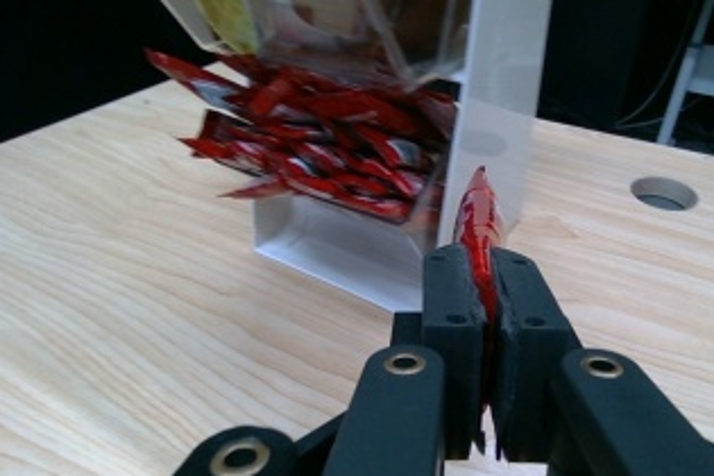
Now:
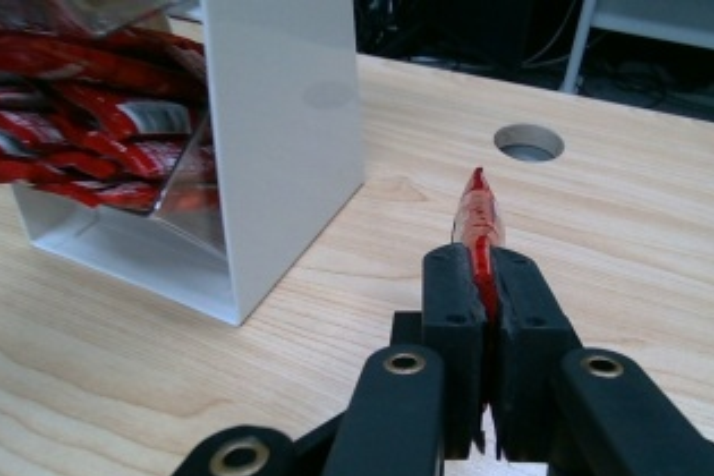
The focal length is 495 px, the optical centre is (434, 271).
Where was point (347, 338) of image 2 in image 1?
hidden
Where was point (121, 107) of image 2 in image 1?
[389, 143]
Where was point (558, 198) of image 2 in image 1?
[698, 243]
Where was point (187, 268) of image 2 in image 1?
[379, 278]
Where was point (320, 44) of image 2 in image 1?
[517, 101]
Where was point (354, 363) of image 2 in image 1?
hidden
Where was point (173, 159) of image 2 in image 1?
[420, 184]
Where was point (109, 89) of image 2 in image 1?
[381, 130]
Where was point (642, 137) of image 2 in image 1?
out of view
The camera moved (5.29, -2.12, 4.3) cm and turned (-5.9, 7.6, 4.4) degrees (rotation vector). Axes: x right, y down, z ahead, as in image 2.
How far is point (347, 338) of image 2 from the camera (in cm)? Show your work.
In image 1: hidden, so can't triangulate
Estimated depth ≈ 22.7 cm
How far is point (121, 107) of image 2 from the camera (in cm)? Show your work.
In image 1: (389, 143)
Lens distortion: small
With the camera's turn undone = (389, 143) rotated by (5.9, -7.6, -4.4) degrees = (307, 90)
Parallax in x = 307 - 121 = 186 px
Pixels from centre = 307 - 434 = -127 px
Depth = (focal length * move right - pixels from centre * move ahead) / parallax = (495 * 5.29 - (-127) * 4.3) / 186 = (2618.55 - (-546.1)) / 186 = 3164.65 / 186 = 17.0 cm
